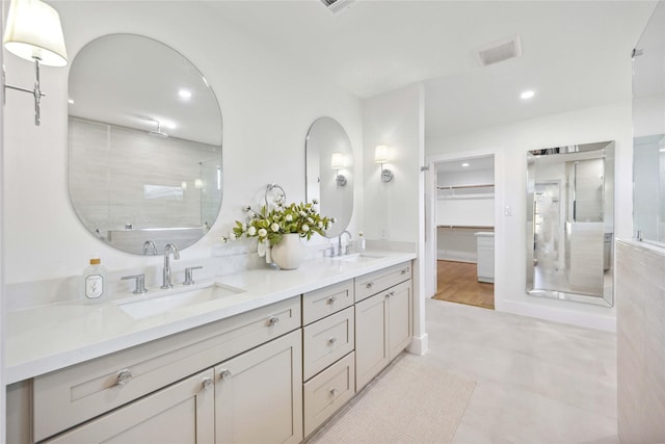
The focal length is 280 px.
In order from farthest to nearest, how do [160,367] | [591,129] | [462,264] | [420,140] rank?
[462,264] → [591,129] → [420,140] → [160,367]

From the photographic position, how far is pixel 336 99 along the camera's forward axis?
2.56m

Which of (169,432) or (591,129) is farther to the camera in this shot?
(591,129)

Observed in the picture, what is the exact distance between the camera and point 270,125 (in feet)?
6.49

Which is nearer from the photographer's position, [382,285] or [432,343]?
[382,285]

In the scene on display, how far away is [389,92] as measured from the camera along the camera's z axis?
2.67 m

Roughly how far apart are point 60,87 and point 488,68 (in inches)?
107

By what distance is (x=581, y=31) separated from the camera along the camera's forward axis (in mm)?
1795

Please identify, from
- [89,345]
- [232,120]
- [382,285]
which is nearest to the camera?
[89,345]

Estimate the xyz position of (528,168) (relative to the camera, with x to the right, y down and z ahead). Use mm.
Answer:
(2341, -633, 3336)

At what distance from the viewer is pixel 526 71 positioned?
90.4 inches

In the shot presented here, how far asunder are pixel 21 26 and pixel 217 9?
1027mm

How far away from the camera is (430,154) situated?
4.04 metres

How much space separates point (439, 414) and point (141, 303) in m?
1.79

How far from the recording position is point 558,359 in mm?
2373

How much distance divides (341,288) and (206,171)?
1054mm

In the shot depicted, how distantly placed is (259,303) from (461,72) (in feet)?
7.83

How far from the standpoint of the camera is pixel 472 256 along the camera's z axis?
277 inches

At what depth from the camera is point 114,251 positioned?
1.29m

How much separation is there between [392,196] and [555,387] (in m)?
1.88

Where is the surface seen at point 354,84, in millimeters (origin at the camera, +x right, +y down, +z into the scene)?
(203, -1248, 2539)

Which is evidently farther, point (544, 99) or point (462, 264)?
point (462, 264)

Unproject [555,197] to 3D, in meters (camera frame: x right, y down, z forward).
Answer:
(2.59, -0.29, 3.24)
